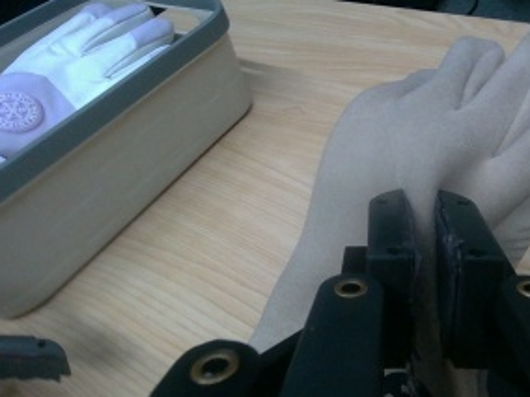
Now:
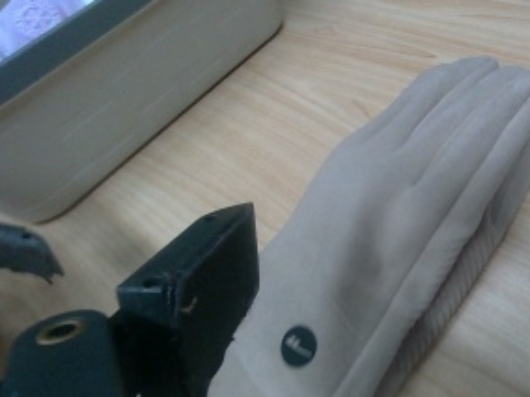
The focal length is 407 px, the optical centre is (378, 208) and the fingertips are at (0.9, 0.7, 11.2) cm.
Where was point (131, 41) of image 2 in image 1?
[123, 132]
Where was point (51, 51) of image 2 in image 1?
[52, 149]
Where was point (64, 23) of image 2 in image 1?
[66, 121]
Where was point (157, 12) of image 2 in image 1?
[148, 103]
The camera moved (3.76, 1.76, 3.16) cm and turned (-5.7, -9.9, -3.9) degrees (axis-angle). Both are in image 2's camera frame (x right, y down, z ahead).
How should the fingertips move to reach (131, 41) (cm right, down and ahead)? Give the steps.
Same point in image 1: (123, 132)
Lens distortion: small
With the camera's turn undone = (123, 132) rotated by (5.7, 9.9, 3.9) degrees = (214, 84)
Shift in x = 214 − 131 = 83 px
Pixels from centre = 214 − 378 = -164 px
Depth = (focal length × move right − pixels from centre × move ahead) / shift = (407 × 3.76 − (-164) × 3.16) / 83 = (1530.32 − (-518.24)) / 83 = 2048.56 / 83 = 24.7 cm
Right of the camera = (x − centre x) × depth / focal length = (131 − 378) × 24.7 / 407 = -15.0 cm
Down from the camera = (y − centre y) × depth / focal length = (41 − 208) × 24.7 / 407 = -10.1 cm
From the fingertips = (right, down, depth) − fingertips = (-15.0, -10.1, 24.7) − (0.9, 0.7, 11.2) = (-15.9, -10.8, 13.5) cm
Between the fingers? no
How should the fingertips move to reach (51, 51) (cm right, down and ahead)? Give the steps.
Same point in image 1: (52, 149)
Lens distortion: small
With the camera's turn undone = (52, 149) rotated by (5.7, 9.9, 3.9) degrees = (155, 98)
Shift in x = 155 − 51 = 104 px
Pixels from centre = 155 − 378 = -223 px
Depth = (focal length × move right − pixels from centre × move ahead) / shift = (407 × 3.76 − (-223) × 3.16) / 104 = (1530.32 − (-704.68)) / 104 = 2235 / 104 = 21.5 cm
Right of the camera ≈ -17.5 cm
Down from the camera ≈ -8.4 cm
From the fingertips = (right, down, depth) − fingertips = (-17.5, -8.4, 21.5) − (0.9, 0.7, 11.2) = (-18.4, -9.1, 10.3) cm
Between the fingers? no
